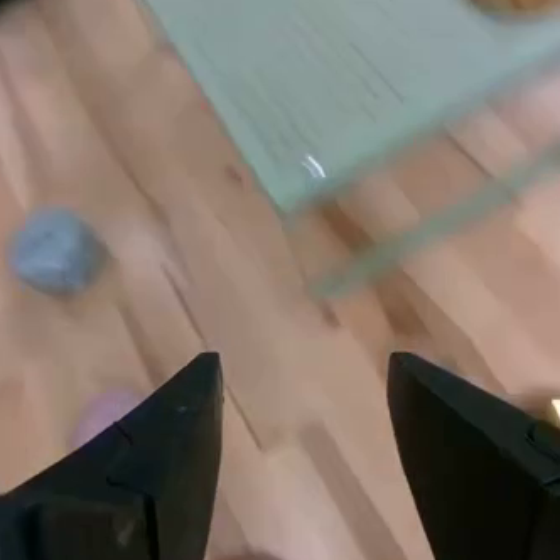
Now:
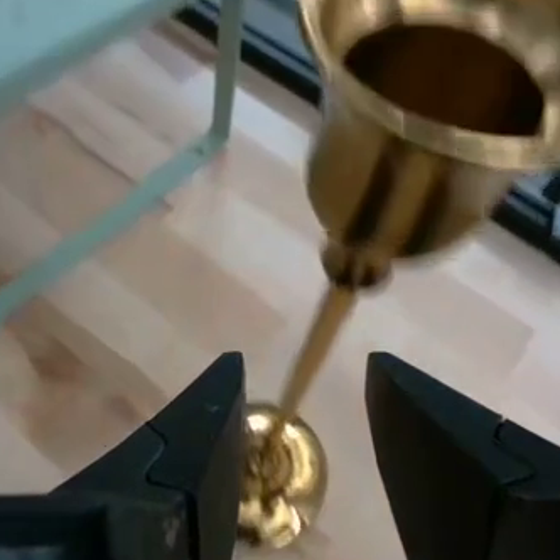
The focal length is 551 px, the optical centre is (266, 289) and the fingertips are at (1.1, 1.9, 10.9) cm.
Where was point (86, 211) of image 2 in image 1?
[445, 199]
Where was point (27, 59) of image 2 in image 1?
[459, 98]
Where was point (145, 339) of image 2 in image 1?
[479, 317]
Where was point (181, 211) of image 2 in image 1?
[532, 213]
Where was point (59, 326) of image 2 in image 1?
[411, 293]
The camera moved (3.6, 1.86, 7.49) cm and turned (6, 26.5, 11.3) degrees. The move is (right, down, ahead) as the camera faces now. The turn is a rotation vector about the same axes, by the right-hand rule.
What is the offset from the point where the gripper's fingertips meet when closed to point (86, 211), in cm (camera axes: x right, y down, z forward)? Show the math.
Same point in image 1: (445, 199)
Lens distortion: small
With the camera's turn undone = (445, 199) rotated by (-6, -26.5, -11.3) degrees = (170, 253)
Shift in x = 170 − 86 = 84 px
Pixels from centre = 170 − 266 = -96 px
Depth = (focal length × move right − pixels from centre × move ahead) ÷ shift = (551 × 3.6 − (-96) × 7.49) ÷ 84 = (1983.6 − (-719.04)) ÷ 84 = 2702.64 ÷ 84 = 32.2 cm
Right of the camera = (x − centre x) × depth ÷ focal length = (86 − 266) × 32.2 ÷ 551 = -10.5 cm
Down from the camera = (y − centre y) × depth ÷ focal length = (211 − 289) × 32.2 ÷ 551 = -4.6 cm
From the fingertips = (right, down, depth) − fingertips = (-10.5, -4.6, 32.2) − (1.1, 1.9, 10.9) = (-11.6, -6.5, 21.3) cm
Between the fingers? no
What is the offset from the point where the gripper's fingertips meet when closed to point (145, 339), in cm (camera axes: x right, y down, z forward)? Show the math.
Same point in image 1: (479, 317)
Lens distortion: small
With the camera's turn undone = (479, 317) rotated by (-6, -26.5, -11.3) degrees = (223, 357)
Shift in x = 223 − 145 = 78 px
Pixels from centre = 223 − 266 = -43 px
Depth = (focal length × move right − pixels from centre × move ahead) ÷ shift = (551 × 3.6 − (-43) × 7.49) ÷ 78 = (1983.6 − (-322.07)) ÷ 78 = 2305.67 ÷ 78 = 29.6 cm
Right of the camera = (x − centre x) × depth ÷ focal length = (145 − 266) × 29.6 ÷ 551 = -6.5 cm
Down from the camera = (y − centre y) × depth ÷ focal length = (339 − 289) × 29.6 ÷ 551 = 2.7 cm
From the fingertips = (right, down, depth) − fingertips = (-6.5, 2.7, 29.6) − (1.1, 1.9, 10.9) = (-7.6, 0.8, 18.7) cm
Between the fingers? no
